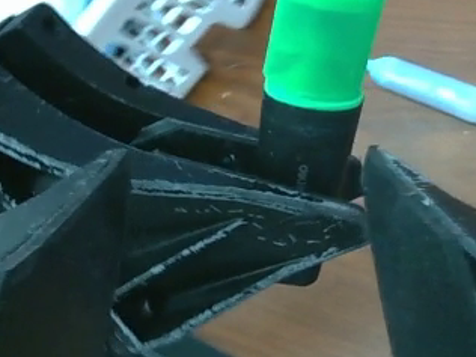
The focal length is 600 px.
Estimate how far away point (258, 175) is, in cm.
17.9
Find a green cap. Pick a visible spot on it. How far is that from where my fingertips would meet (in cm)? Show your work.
Where the fingertips would meet: pixel (244, 163), depth ≈ 14.9 cm
Green cap: pixel (330, 6), depth ≈ 14.4 cm
Ahead = object depth − fingertip depth = 14.4 − 14.9 = -0.5 cm
Right of the fingertips ≈ 2.1 cm
Down from the fingertips ≈ -3.9 cm
Distance = √(ahead² + right² + down²) = √((-0.5)² + 2.1² + (-3.9)²) = 4.5 cm
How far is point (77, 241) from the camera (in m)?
0.108
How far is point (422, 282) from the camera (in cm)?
10.0
